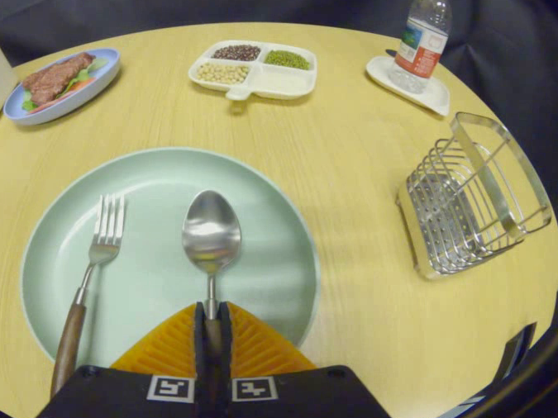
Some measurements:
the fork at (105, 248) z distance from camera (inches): 6
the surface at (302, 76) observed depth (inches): 12
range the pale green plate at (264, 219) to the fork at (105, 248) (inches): 5
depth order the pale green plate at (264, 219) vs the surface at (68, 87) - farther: surface at (68, 87)
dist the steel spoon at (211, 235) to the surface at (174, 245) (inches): 1
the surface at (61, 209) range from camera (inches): 6
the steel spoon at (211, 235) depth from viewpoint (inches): 7
